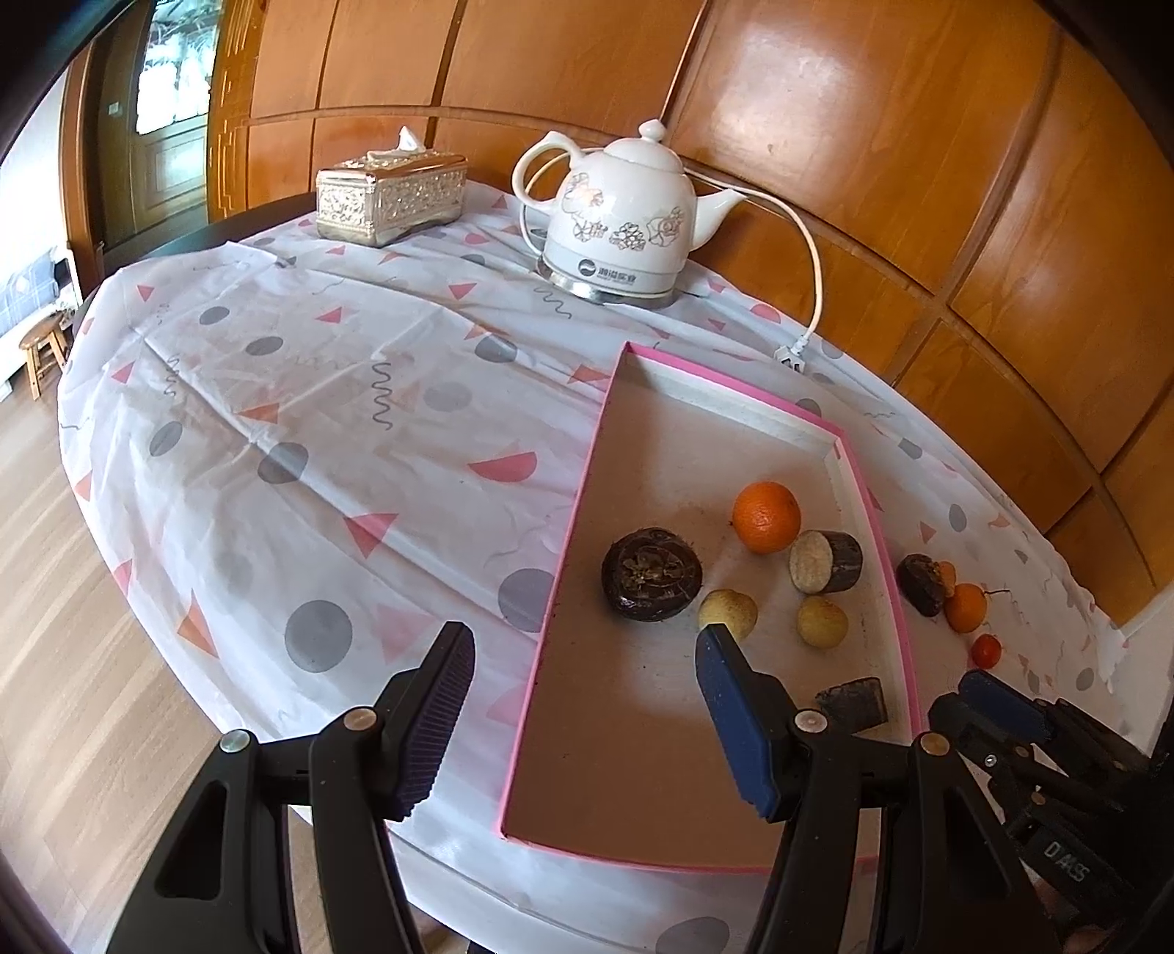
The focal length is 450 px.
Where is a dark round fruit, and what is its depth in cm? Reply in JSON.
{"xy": [650, 571], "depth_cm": 18.6}
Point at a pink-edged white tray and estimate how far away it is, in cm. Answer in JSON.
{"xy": [617, 773], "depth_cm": 15.0}
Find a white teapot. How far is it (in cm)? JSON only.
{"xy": [629, 216], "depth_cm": 34.6}
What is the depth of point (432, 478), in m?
0.221
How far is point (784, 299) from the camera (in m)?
0.466
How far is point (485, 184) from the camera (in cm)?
53.4
